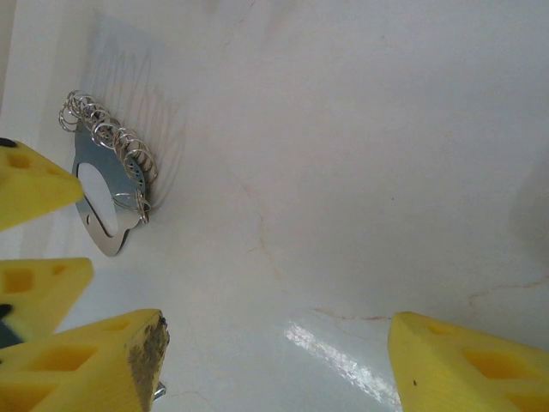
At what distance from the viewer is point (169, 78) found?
0.209 m

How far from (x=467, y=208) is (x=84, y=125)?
0.936ft

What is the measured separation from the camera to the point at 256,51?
0.160 meters

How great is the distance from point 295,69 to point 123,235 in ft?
0.533

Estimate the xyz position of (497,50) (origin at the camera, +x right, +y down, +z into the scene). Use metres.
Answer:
(0.064, -0.044, 0.095)

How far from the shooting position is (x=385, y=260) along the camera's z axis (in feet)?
0.369

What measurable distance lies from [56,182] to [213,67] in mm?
102

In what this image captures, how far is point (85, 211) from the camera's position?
27.7 cm

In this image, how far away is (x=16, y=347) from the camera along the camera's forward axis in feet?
0.228

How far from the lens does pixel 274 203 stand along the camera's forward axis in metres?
0.145

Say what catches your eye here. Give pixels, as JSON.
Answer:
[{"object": "keyring", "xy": [110, 236]}]

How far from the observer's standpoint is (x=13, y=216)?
6.94 inches

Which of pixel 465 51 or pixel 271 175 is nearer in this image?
pixel 465 51

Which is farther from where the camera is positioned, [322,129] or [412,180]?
[322,129]

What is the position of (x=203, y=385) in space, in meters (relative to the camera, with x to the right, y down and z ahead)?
(-0.035, 0.090, 0.167)

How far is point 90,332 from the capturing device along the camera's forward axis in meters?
0.075

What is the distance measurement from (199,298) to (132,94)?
6.12 inches

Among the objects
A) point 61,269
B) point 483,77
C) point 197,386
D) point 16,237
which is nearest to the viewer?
point 483,77
